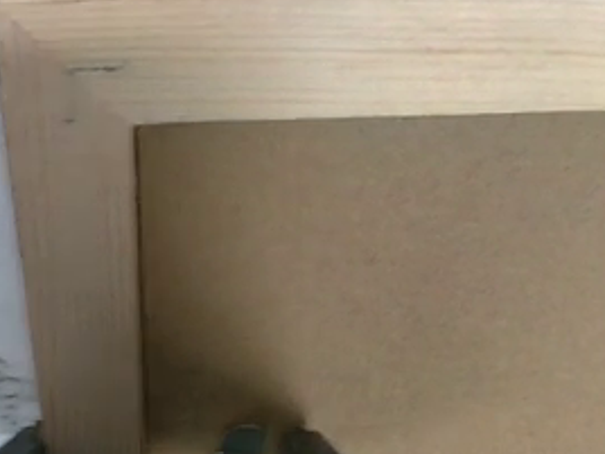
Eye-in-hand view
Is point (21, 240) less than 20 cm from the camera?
yes
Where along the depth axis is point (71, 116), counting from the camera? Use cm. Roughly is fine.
The depth is 10 cm.
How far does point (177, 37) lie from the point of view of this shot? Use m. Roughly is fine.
Roughly 0.10 m.
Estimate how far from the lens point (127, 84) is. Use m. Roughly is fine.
I'd say 0.10 m.
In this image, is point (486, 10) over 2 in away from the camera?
yes
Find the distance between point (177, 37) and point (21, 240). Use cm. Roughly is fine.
~3 cm
